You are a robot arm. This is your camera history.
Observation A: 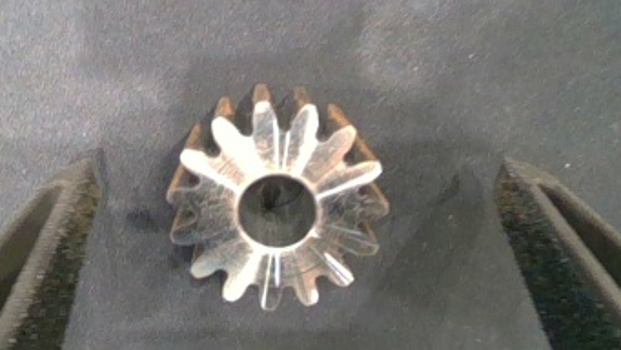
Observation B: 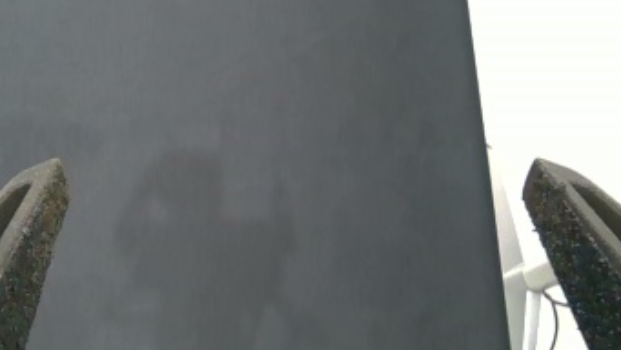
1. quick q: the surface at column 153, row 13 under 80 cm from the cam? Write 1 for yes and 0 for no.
1
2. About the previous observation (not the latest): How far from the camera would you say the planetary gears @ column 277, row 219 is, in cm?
~11.9 cm
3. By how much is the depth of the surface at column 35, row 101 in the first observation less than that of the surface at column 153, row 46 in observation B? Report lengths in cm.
37.7 cm
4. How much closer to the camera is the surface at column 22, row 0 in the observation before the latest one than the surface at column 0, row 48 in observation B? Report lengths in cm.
34.5 cm
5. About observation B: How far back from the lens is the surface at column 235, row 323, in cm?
~42.3 cm
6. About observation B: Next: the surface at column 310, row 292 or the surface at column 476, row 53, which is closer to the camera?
the surface at column 310, row 292
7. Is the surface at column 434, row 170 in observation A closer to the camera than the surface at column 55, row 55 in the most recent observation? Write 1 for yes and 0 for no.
1
